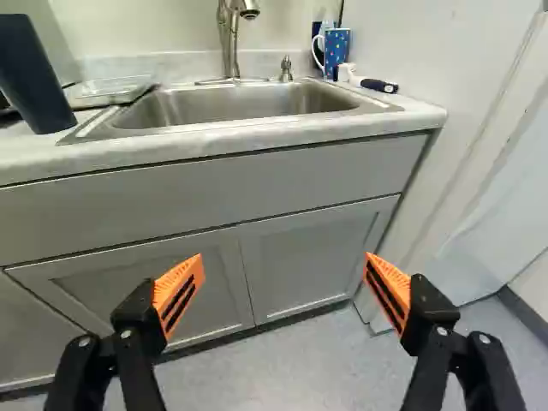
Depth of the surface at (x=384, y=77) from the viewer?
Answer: 0.587 m
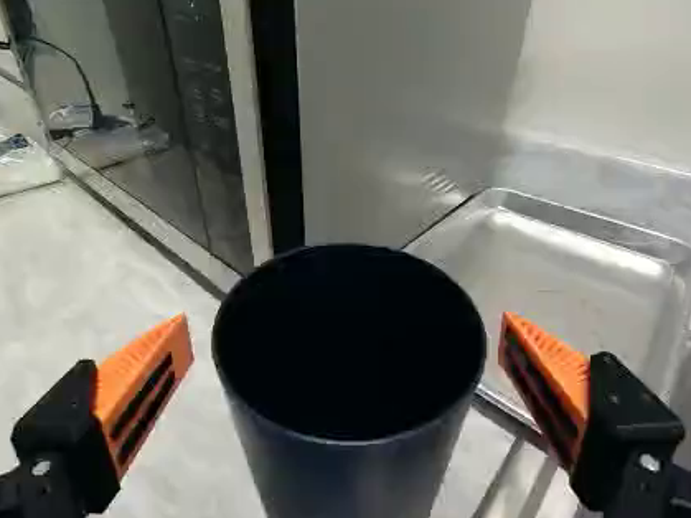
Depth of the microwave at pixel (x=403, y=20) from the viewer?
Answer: 0.252 m
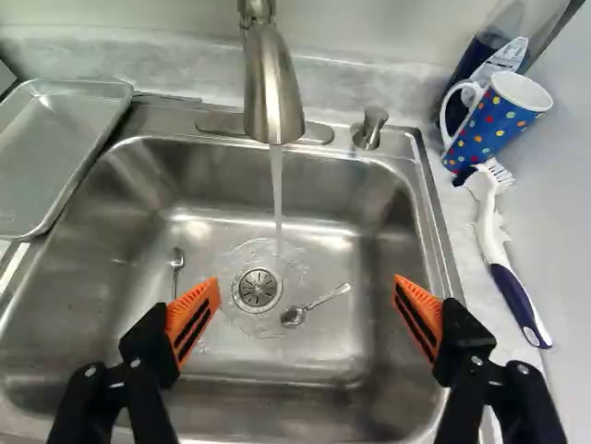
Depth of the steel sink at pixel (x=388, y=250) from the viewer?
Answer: 0.427 m
